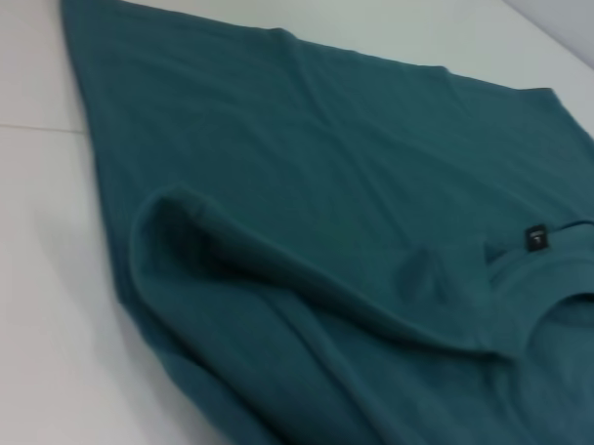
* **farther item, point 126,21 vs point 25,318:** point 126,21
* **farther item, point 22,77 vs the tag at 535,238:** the tag at 535,238
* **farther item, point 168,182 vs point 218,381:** point 168,182
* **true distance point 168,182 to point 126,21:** 18.4 centimeters
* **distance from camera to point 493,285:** 35.5 centimeters
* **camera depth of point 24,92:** 33.0 centimeters
